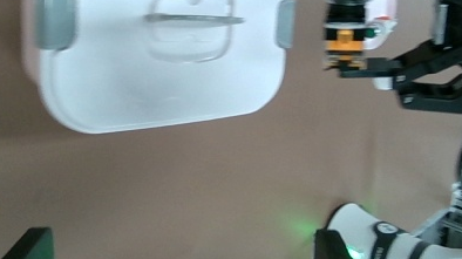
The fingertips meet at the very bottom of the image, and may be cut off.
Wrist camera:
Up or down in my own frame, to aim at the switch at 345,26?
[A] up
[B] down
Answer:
A
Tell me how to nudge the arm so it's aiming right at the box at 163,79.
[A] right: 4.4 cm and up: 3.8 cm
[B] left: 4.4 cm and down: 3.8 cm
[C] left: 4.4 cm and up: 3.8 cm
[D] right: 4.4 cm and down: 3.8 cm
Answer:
C
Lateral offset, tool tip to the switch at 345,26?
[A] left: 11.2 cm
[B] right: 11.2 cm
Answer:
B
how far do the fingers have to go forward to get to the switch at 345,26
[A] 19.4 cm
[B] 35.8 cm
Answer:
A
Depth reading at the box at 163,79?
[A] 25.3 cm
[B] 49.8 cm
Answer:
B
